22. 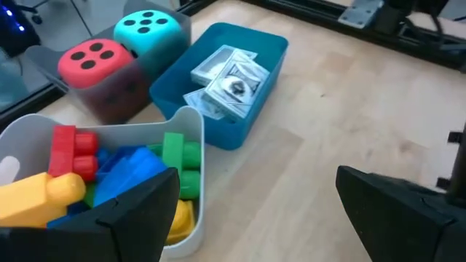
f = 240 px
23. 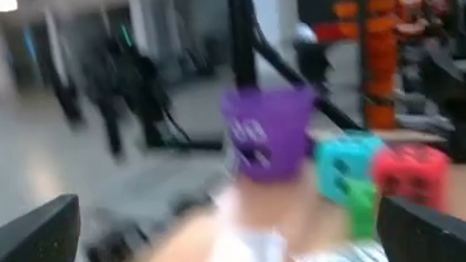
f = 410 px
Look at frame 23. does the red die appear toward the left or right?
right
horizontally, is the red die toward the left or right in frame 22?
left
